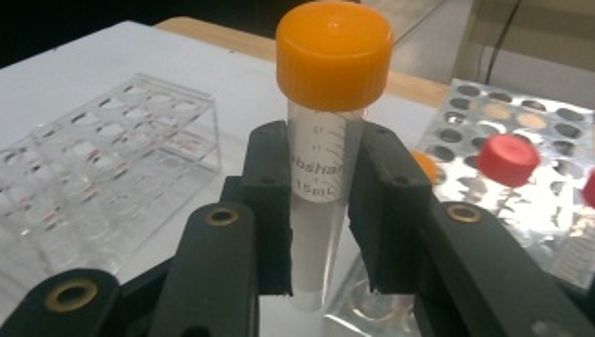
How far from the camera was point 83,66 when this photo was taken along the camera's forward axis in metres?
0.477

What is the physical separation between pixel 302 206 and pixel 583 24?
155.0 cm

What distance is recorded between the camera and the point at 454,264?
0.065 meters

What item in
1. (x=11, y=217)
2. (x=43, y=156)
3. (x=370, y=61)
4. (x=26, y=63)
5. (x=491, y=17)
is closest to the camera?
(x=370, y=61)

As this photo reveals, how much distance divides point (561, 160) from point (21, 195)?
319 millimetres

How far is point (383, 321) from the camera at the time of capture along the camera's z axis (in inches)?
6.41

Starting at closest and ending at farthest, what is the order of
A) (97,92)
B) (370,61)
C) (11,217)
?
(370,61) < (11,217) < (97,92)

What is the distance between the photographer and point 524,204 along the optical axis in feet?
0.712

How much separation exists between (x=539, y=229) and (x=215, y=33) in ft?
1.769

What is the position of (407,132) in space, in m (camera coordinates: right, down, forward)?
(0.108, -0.035, 0.392)

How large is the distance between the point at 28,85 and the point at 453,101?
44.6 centimetres

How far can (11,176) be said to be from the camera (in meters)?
0.227

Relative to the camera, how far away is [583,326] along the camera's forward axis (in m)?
0.051

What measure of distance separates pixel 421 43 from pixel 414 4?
0.724 meters

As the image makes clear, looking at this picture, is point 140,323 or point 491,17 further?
point 491,17

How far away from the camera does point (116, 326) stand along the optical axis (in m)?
0.058

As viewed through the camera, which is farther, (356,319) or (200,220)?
(356,319)

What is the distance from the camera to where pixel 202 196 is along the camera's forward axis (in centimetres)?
31.5

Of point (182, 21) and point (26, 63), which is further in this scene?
point (182, 21)

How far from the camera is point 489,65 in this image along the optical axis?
1452mm

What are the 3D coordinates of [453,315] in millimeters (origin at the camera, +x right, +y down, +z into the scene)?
(29, 28, 75)

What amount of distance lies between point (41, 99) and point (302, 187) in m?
0.436

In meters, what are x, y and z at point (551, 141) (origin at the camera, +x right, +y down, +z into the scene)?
(0.167, -0.018, 0.263)
